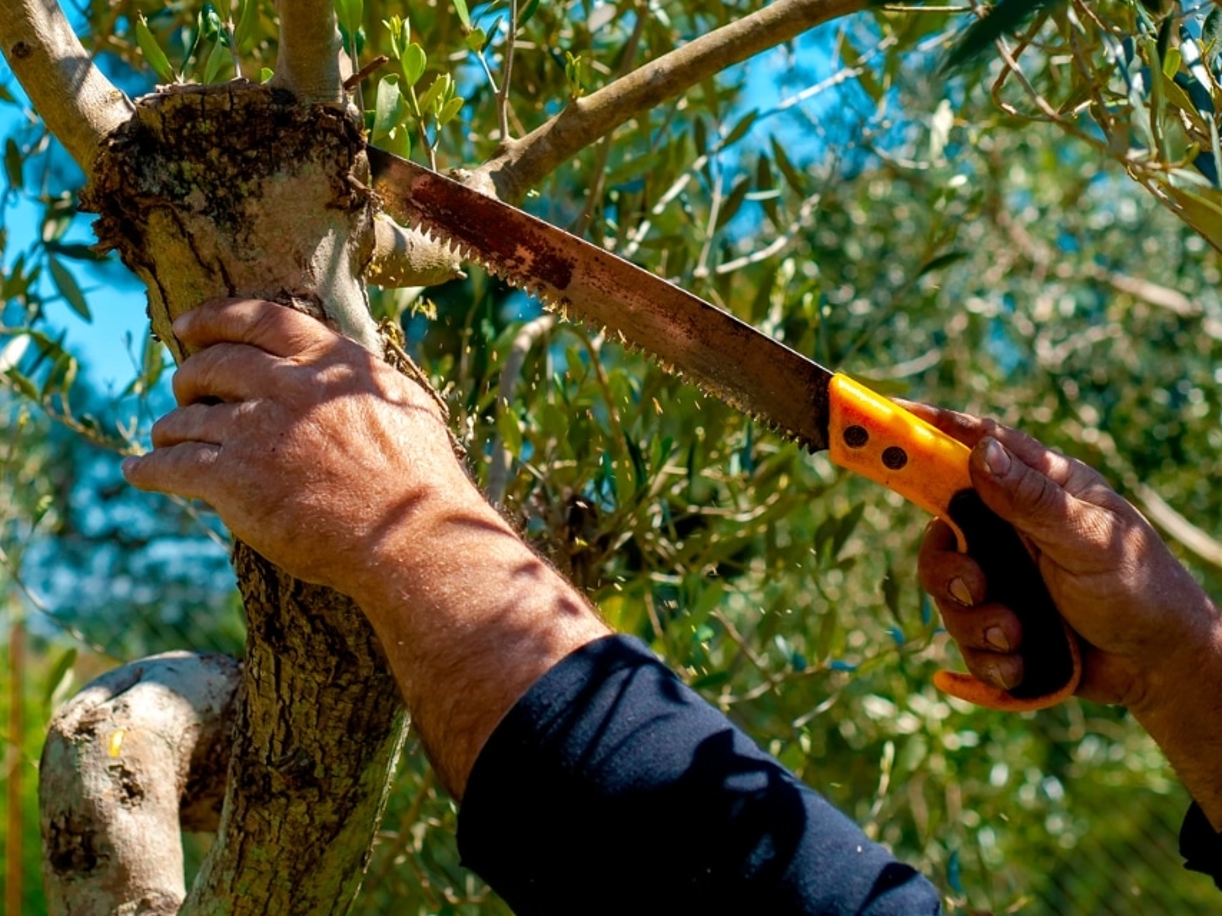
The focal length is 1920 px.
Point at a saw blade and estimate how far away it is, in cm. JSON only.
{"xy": [616, 301], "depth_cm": 84.8}
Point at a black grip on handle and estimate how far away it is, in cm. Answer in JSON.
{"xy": [1016, 594], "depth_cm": 81.2}
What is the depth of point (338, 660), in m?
0.759
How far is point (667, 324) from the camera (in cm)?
85.0
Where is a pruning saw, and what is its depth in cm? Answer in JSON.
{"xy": [756, 391], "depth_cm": 85.1}
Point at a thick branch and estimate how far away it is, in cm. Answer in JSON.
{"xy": [730, 49], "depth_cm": 87.5}
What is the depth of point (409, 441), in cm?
72.2
